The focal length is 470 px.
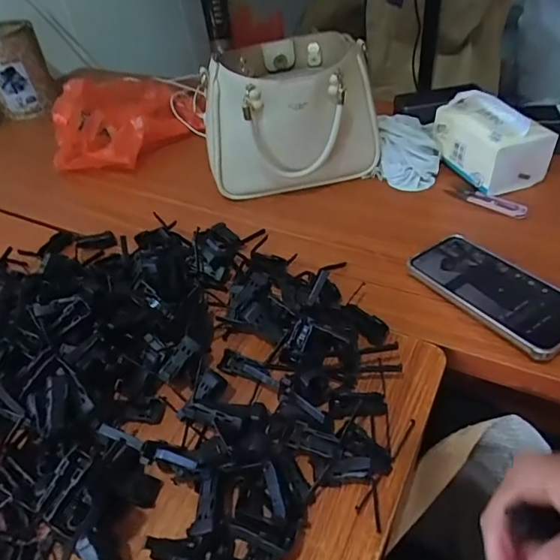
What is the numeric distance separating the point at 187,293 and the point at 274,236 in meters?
0.155

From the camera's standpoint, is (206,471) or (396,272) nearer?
(206,471)

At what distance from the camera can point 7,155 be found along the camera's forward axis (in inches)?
33.70

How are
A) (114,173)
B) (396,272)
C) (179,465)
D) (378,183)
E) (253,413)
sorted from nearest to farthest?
(179,465) < (253,413) < (396,272) < (378,183) < (114,173)

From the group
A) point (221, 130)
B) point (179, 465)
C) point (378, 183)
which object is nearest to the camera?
point (179, 465)

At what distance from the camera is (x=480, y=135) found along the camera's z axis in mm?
557

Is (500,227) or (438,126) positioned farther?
(438,126)

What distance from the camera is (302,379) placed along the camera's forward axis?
0.368m

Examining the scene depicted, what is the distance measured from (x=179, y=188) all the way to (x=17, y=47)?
46.3 centimetres

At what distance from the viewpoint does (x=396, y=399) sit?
400 millimetres

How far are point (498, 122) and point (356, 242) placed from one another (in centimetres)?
22.1

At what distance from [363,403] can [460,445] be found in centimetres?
9.1

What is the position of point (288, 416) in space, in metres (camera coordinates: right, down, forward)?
(0.007, 0.110, 0.375)

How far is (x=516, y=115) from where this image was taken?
54.1 centimetres

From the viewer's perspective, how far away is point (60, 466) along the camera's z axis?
334 mm

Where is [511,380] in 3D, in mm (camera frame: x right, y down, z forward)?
(211, 91, 425)

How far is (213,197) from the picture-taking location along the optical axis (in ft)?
2.131

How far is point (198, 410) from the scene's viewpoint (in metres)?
0.368

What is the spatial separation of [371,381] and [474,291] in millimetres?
142

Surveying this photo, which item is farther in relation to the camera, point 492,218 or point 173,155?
point 173,155

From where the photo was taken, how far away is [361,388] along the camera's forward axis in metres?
0.416

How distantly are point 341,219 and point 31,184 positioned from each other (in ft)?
1.685

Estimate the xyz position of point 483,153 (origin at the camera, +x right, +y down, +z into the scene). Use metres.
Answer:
(0.242, -0.151, 0.554)
